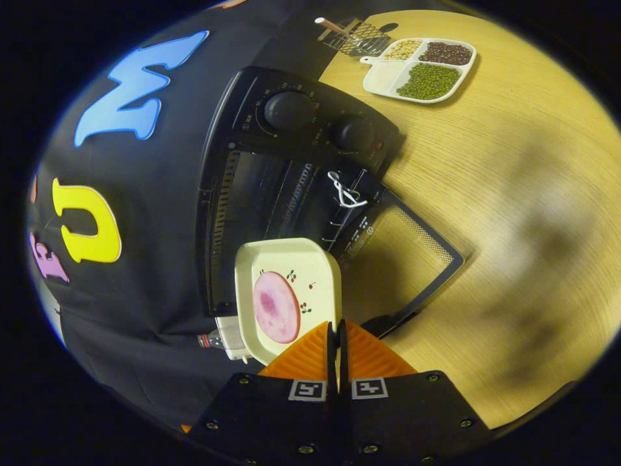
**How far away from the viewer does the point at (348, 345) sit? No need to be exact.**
4 inches

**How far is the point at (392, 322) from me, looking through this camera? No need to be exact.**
9 inches

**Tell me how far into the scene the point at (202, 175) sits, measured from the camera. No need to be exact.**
6 inches

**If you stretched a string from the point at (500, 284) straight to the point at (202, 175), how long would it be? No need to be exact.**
12 inches

